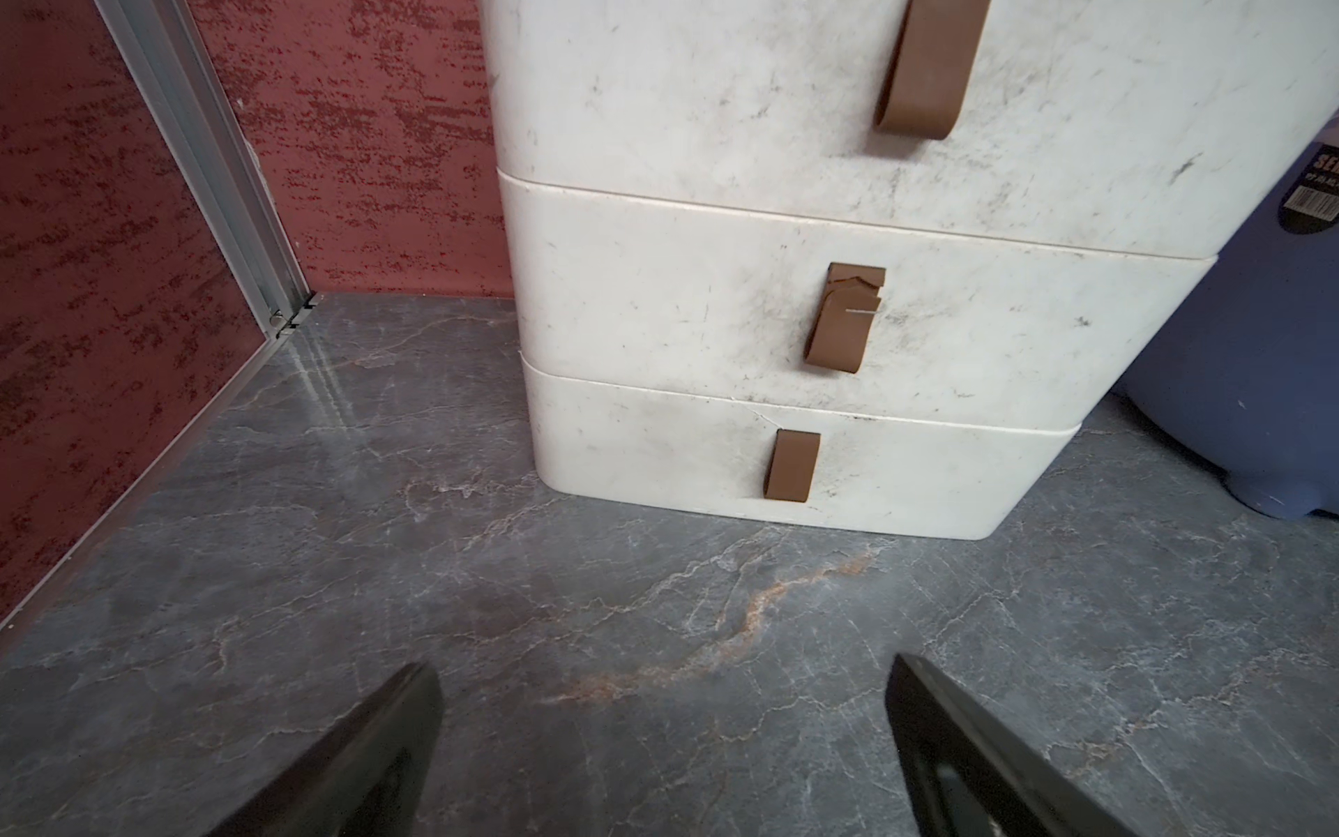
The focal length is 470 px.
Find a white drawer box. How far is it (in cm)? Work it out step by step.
Location: (662, 294)
Edge pixels: (513, 275), (1139, 349)
Span in pixels = √((1139 − 513)² + (349 − 275)²) = 630 px
Physical span ≈ 25.5 cm
Distance from the camera = focal length × physical span / span in pixels = 470 × 25.5 / 630 = 19.0 cm
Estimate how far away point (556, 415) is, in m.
0.230
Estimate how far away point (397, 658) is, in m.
0.195
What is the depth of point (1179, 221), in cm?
15.9
